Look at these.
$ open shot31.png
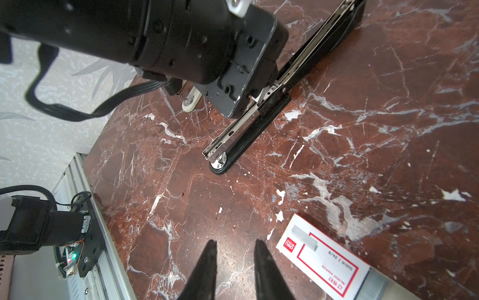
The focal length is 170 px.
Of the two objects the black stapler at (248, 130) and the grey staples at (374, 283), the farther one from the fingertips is the black stapler.
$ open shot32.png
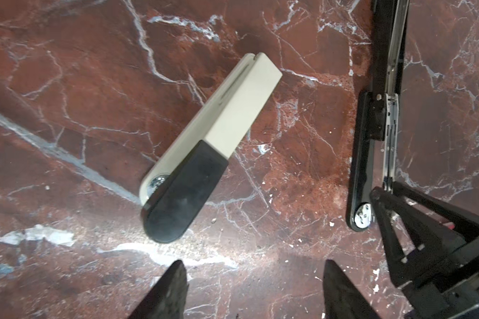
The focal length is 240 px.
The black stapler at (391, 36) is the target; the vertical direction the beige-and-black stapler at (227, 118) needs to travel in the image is up.
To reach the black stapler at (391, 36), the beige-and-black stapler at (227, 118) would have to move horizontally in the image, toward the right.
